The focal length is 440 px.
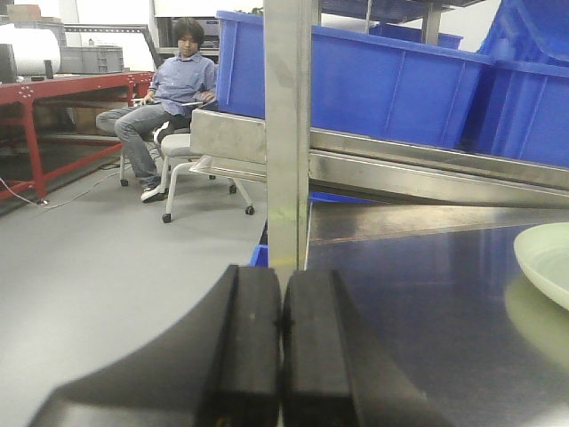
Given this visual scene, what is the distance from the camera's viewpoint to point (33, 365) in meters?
1.362

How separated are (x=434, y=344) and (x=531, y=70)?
51.9 cm

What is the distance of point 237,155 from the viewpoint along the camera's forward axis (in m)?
0.757

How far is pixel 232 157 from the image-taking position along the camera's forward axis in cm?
76.0

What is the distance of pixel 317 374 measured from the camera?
74mm

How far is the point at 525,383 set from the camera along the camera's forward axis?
11.75 inches

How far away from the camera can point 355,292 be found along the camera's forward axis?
408 millimetres

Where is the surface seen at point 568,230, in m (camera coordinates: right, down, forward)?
(0.327, 0.041, 0.491)

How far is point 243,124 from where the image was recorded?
2.419 feet

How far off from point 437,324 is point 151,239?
1986 millimetres

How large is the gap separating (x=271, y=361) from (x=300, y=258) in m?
0.517

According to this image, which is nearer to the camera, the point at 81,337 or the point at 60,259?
the point at 81,337

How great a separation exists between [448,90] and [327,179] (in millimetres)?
259

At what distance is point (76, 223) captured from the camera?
2389mm

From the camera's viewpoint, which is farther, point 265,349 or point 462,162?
point 462,162

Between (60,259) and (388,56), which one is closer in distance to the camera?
(388,56)

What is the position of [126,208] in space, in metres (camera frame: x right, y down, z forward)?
(-0.871, 0.087, 2.600)
